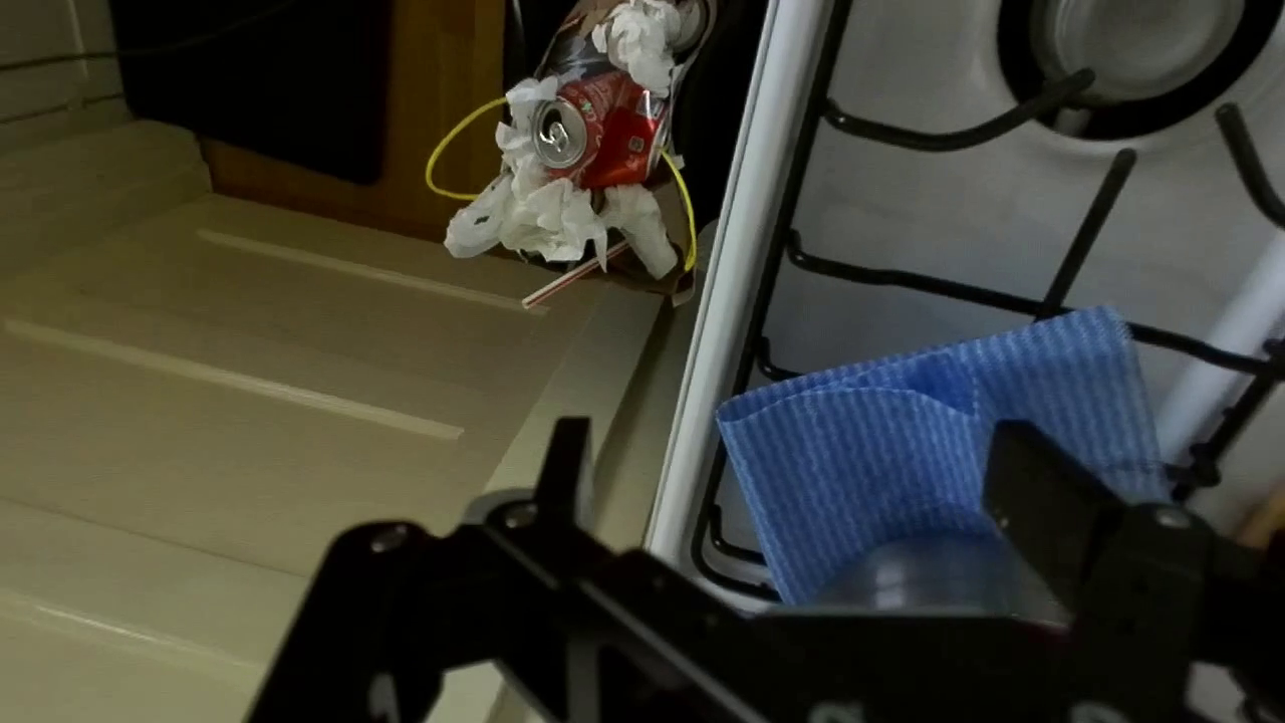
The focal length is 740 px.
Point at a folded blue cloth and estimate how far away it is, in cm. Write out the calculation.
Location: (854, 462)
Opposite edges: (747, 505), (1144, 389)
Apparent size = √((1144 - 747)² + (505 - 389)²) = 414 px
True size ≈ 17.7 cm
Depth = focal length × true size / apparent size = 740 × 17.7 / 414 = 31.6 cm
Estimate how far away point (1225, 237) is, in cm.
32.1
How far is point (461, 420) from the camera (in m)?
1.004
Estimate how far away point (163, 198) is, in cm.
141.5
